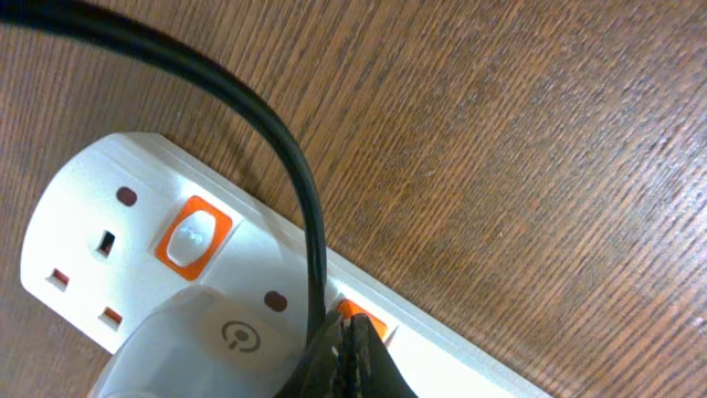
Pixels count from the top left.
What's the z-distance of pixel (631, 191) from the camera (cm)? Use a full sentence.

The z-distance from the camera to pixel (631, 191) is 10.0 cm.

Do you think pixel (252, 137) or pixel (167, 342) is closer to the camera? Use a full sentence.

Comparing pixel (252, 137) and pixel (167, 342), the smaller distance from the camera belongs to pixel (167, 342).

Pixel (60, 100) vs pixel (369, 326): is the first one farther from the camera?

yes

How far back from the lens is pixel (705, 233) (cm)? Use a full sentence.

The distance from the camera to pixel (705, 233) is 9.8 cm.

How far is pixel (299, 291) from where the picture was taken (cm)? Use a full sentence.

Along the camera's viewing axis, pixel (299, 291) is 10.1 cm out.

How far does pixel (705, 233) sit from pixel (60, 100) (cm)? Use a full sentence.

In the real scene, pixel (60, 100) and pixel (705, 233) are separated by 21.7 cm, point to point.

